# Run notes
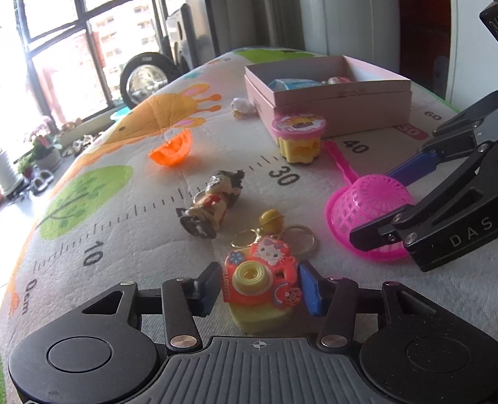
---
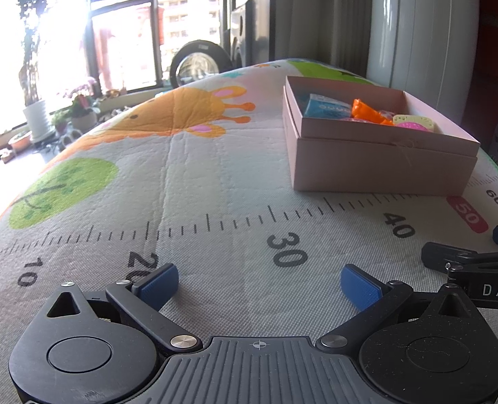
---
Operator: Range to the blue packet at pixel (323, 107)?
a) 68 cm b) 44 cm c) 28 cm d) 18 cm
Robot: c)
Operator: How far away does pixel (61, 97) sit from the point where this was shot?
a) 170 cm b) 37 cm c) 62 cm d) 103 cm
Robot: a)
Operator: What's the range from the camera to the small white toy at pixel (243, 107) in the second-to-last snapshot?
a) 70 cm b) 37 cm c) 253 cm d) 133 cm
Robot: b)
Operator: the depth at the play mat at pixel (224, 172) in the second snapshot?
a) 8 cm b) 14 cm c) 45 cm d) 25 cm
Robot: d)
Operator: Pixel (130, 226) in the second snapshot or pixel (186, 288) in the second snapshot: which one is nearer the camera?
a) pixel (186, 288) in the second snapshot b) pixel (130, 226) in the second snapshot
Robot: a)
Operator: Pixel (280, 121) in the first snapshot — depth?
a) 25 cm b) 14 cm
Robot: a)
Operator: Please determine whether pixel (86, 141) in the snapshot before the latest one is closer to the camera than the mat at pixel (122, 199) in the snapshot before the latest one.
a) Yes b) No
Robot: b)
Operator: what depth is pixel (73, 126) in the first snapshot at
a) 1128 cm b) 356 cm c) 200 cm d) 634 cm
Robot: c)
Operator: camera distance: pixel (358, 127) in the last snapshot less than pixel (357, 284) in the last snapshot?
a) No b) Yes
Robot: a)
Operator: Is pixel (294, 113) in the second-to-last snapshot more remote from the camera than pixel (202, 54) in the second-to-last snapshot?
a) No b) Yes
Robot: a)
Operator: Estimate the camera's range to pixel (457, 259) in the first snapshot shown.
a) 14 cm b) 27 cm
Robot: a)
